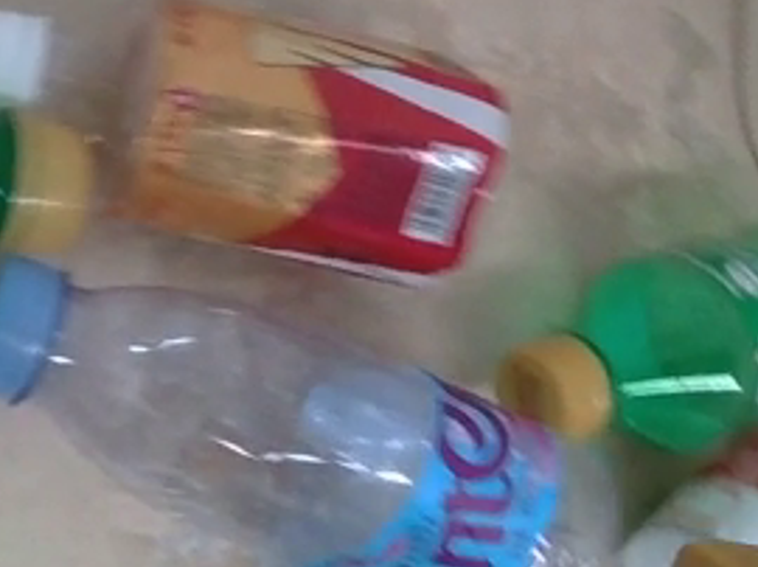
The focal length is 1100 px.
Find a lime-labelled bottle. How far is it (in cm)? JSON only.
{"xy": [694, 341], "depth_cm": 32.0}
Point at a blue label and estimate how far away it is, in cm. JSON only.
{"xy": [456, 551], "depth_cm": 25.0}
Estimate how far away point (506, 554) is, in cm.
25.2
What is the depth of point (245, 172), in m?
0.255
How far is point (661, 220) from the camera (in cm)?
40.7
